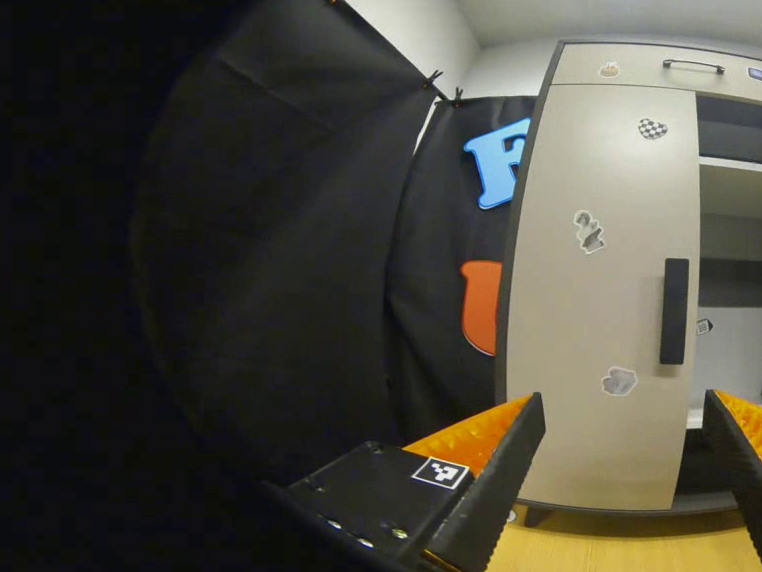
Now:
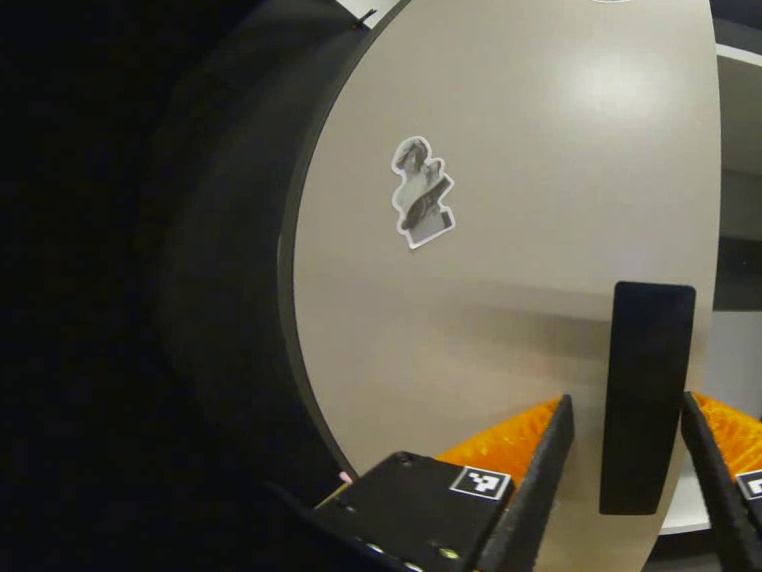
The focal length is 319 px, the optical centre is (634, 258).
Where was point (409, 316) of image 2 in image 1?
[583, 278]
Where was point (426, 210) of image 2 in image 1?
[592, 239]
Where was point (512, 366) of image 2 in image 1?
[626, 295]
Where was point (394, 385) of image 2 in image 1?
[569, 310]
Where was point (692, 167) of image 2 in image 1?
[689, 223]
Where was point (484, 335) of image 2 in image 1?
[616, 284]
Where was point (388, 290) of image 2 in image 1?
[573, 269]
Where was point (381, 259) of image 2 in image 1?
[570, 257]
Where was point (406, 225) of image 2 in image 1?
[583, 244]
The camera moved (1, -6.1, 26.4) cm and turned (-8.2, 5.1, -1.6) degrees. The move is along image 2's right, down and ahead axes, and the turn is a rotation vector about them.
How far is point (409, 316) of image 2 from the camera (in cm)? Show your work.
In image 1: (583, 278)
Lens distortion: too large to triangulate
Depth by eye ≈ 12.5 cm
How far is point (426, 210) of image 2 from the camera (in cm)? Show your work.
In image 1: (592, 239)
Lens distortion: too large to triangulate
Depth by eye ≈ 12.8 cm
